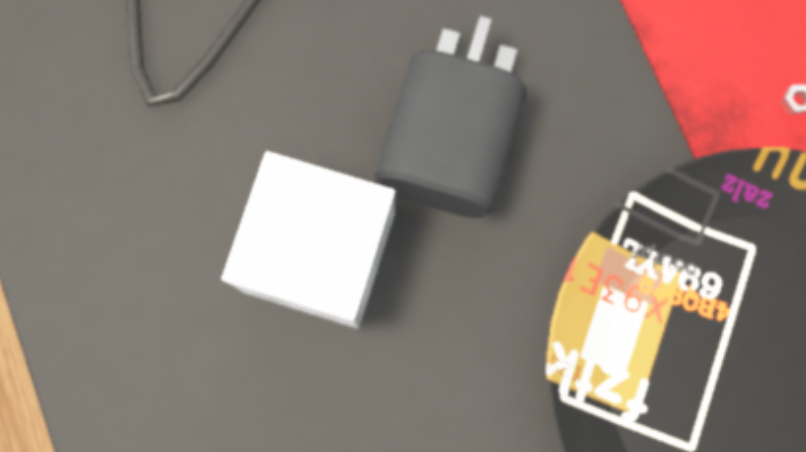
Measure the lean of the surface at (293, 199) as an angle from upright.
90°.
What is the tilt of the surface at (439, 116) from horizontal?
0°.
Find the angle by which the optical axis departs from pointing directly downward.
10°.
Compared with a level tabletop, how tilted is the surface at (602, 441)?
26°.
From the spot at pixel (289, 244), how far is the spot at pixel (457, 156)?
2.5 inches.
